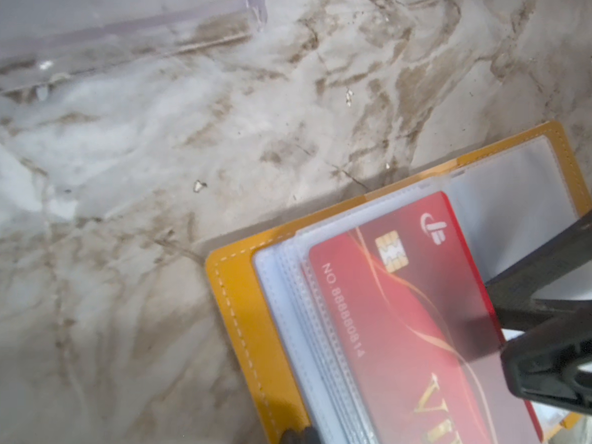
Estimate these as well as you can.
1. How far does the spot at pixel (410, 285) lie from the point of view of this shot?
0.103 meters
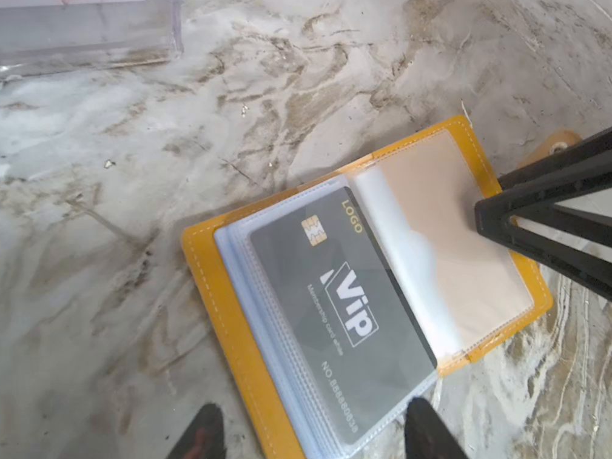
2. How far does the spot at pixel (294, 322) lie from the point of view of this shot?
0.164 meters
